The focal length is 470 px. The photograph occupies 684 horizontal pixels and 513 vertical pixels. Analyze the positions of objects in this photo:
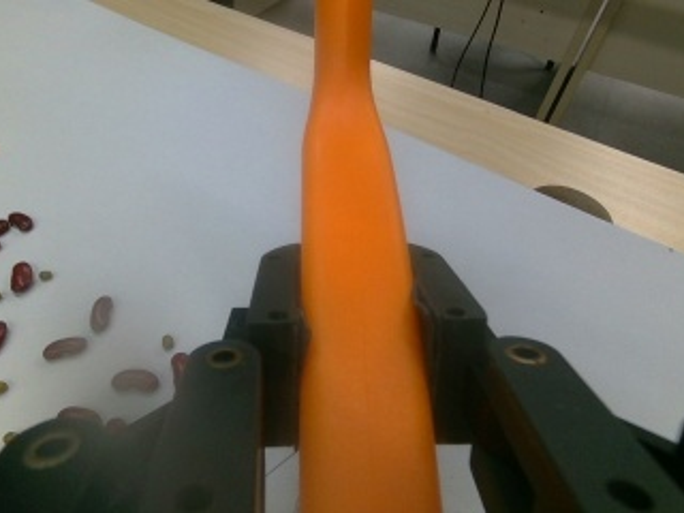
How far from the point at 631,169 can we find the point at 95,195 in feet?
1.072

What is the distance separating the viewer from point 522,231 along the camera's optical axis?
24.0 centimetres

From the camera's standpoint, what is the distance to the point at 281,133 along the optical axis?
0.900 feet

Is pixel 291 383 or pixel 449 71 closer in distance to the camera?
pixel 291 383

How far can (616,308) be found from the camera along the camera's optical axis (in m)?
0.214

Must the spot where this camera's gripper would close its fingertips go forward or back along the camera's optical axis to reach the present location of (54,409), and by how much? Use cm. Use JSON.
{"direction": "forward", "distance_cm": 4.8}

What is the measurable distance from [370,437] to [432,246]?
0.545ft

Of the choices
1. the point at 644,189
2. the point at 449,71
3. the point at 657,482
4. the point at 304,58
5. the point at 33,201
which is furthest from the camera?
the point at 449,71

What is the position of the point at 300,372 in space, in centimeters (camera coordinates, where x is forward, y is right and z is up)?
(7.9, -0.7, -2.0)

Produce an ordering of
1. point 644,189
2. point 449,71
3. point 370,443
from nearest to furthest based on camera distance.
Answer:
1. point 370,443
2. point 644,189
3. point 449,71

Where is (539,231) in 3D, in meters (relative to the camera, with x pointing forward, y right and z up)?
(0.241, 0.099, 0.012)

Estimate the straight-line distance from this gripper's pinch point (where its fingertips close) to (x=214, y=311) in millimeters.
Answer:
99

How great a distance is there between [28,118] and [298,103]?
165 mm

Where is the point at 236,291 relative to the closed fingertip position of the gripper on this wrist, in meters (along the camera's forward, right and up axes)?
(0.089, -0.047, -0.009)

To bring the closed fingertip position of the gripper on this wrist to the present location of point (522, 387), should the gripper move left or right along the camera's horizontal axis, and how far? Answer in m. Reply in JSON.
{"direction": "right", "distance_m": 0.024}

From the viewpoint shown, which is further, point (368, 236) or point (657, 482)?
point (368, 236)

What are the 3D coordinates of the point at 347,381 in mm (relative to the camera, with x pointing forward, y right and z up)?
(75, 1, -20)

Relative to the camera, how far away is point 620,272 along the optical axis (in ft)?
0.749

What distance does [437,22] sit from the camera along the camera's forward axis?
4.162 feet

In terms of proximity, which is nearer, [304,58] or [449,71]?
[304,58]

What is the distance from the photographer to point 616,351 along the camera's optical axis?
20.0cm

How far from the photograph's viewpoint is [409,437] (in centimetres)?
7.1

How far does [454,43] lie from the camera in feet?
5.728

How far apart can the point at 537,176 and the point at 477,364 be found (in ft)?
0.843

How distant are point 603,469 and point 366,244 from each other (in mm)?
40

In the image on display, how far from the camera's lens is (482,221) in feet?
0.796

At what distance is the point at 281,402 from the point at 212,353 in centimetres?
1.5
